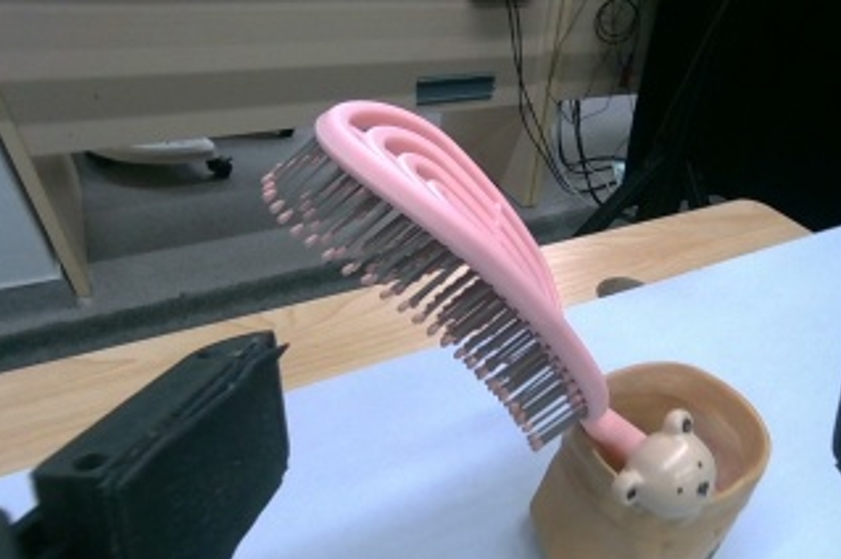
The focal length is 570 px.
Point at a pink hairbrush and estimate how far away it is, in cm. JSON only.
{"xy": [383, 196], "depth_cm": 12.2}
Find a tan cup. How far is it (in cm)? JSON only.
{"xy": [628, 557], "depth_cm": 20.7}
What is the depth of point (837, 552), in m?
0.270
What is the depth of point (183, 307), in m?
1.247
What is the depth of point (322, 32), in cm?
118.4
